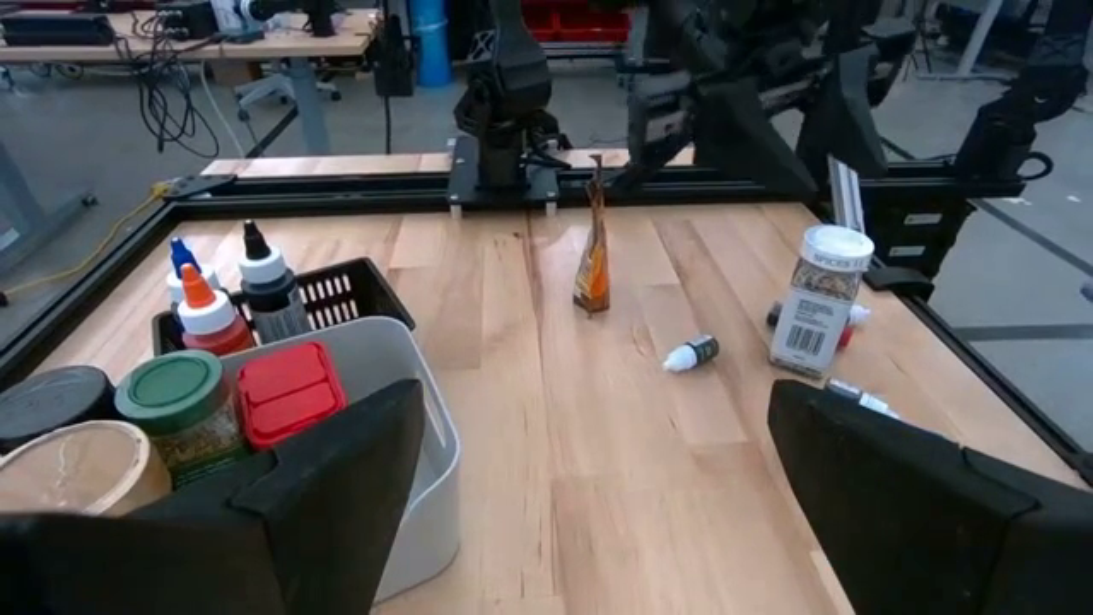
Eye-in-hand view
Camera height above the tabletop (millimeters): 284
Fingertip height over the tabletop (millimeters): 204
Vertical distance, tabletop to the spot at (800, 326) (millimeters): 42
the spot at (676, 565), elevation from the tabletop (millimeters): 0
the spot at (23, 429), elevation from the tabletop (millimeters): 115
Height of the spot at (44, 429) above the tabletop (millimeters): 115
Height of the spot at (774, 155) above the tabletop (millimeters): 174
